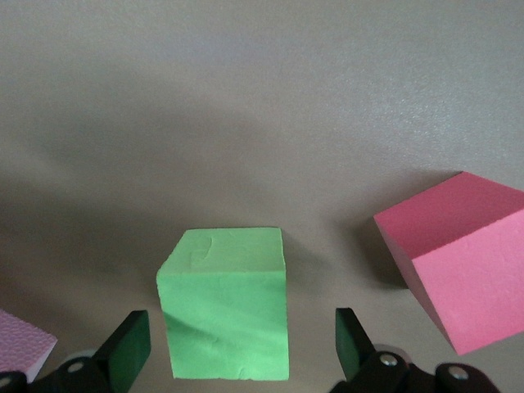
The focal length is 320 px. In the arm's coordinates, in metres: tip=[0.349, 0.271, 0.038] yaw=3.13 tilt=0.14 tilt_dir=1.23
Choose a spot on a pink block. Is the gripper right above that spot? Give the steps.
Pink block: pixel (453, 237)
Going straight down, the gripper lands at: (242, 313)
Gap right in the picture ~ 0.096 m
Gap up in the picture ~ 0.046 m
Picture right, in the arm's axes = (cos(yaw), sin(yaw)) = (cos(3.13), sin(3.13)) = (-1.000, 0.012)
Picture up, in the arm's axes = (-sin(yaw), cos(yaw)) = (-0.012, -1.000)
Move = gap right * picture right + gap up * picture up = 0.096 * (-1.000, 0.012) + 0.046 * (-0.012, -1.000) = (-0.097, -0.045) m
New position = tip + move = (0.349, 0.271) + (-0.097, -0.045) = (0.252, 0.226) m
Length of the move = sqrt((-0.097)**2 + (-0.045)**2) = 0.107 m
Lined up (within 0.02 m)? 0.107 >= 0.02, so no
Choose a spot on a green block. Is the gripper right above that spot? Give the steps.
Green block: pixel (221, 282)
Going straight down, the gripper lands at: (242, 313)
Gap right in the picture ~ -0.007 m
Gap up in the picture ~ 0.027 m
Picture right, in the arm's axes = (cos(yaw), sin(yaw)) = (cos(3.13), sin(3.13)) = (-1.000, 0.012)
Picture up, in the arm's axes = (-sin(yaw), cos(yaw)) = (-0.012, -1.000)
Move = gap right * picture right + gap up * picture up = -0.007 * (-1.000, 0.012) + 0.027 * (-0.012, -1.000) = (0.007, -0.027) m
New position = tip + move = (0.349, 0.271) + (0.007, -0.027) = (0.356, 0.244) m
Length of the move = sqrt(0.007**2 + (-0.027)**2) = 0.028 m
Lined up (within 0.02 m)? 0.028 >= 0.02, so no
